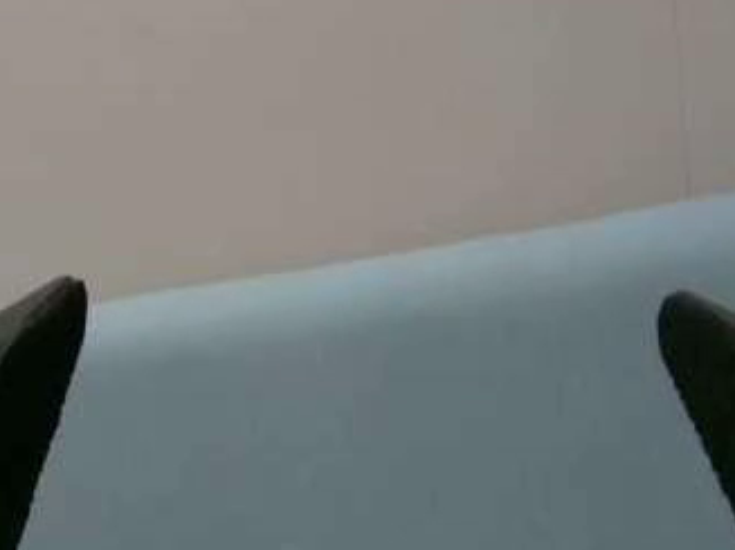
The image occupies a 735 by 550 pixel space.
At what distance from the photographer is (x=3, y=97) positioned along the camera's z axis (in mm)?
928

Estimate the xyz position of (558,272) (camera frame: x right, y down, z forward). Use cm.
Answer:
(16.9, -0.1, 66.8)

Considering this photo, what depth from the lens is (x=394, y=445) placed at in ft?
2.380

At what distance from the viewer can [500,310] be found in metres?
0.684

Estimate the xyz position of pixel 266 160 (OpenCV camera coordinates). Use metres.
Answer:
(-0.121, -0.101, 0.857)

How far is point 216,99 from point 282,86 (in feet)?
0.272

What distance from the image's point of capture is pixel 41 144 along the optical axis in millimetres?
924

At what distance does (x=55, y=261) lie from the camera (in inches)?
37.11

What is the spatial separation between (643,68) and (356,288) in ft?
1.102

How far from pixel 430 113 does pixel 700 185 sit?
28.0 cm

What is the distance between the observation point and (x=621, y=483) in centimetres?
68.0

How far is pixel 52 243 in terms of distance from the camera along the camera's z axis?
0.941 m

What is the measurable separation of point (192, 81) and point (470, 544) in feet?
1.660

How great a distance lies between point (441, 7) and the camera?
79.2cm

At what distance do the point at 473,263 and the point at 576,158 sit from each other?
6.71 inches

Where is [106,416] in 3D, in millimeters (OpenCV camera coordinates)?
(-294, 120, 797)

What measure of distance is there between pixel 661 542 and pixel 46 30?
32.37 inches

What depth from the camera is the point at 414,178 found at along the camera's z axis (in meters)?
0.822
